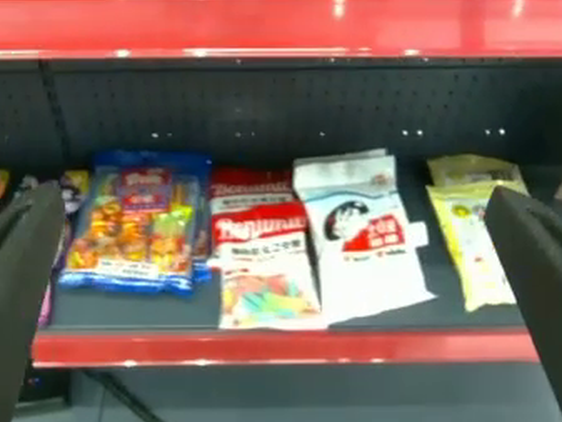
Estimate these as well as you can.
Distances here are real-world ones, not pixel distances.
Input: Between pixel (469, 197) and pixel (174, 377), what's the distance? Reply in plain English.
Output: The estimated distance from pixel (174, 377) to pixel (469, 197) is 59.8cm.
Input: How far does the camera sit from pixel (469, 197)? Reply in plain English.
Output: The range from the camera to pixel (469, 197) is 77.0cm.
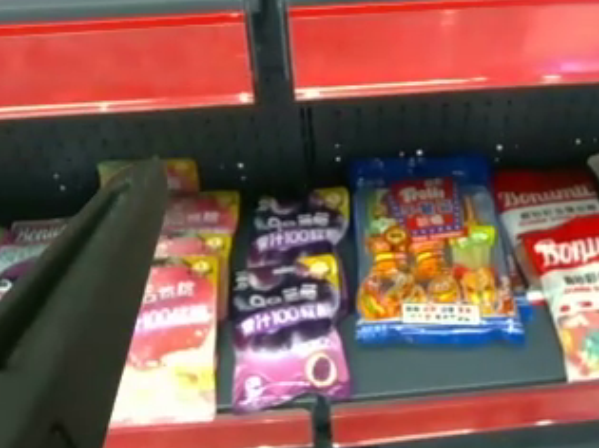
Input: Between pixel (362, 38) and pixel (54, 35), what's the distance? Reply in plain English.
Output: The estimated distance from pixel (54, 35) to pixel (362, 38) is 13.1cm.
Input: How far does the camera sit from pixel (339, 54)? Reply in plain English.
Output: The range from the camera to pixel (339, 54) is 26.9cm.
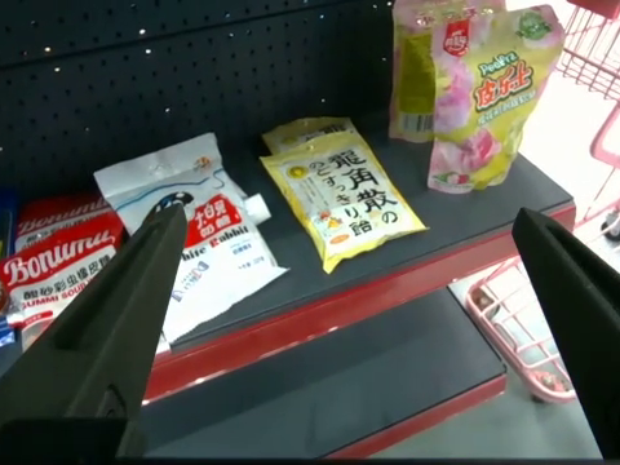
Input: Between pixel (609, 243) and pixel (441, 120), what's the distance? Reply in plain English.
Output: The estimated distance from pixel (441, 120) to pixel (609, 243) is 95.9cm.
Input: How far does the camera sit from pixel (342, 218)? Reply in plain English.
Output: The range from the camera to pixel (342, 218) is 47.8cm.
